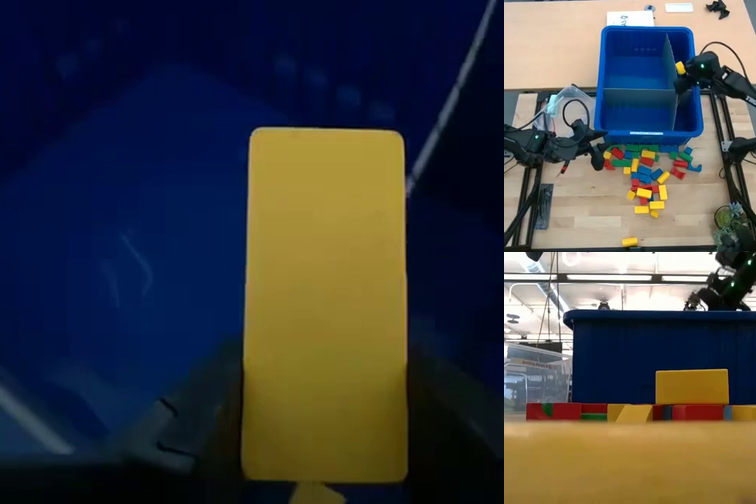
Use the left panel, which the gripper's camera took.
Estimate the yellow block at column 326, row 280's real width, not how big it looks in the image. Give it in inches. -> ~1.2 inches
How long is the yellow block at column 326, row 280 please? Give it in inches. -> ~2.5 inches
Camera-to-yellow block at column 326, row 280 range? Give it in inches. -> ~3.6 inches
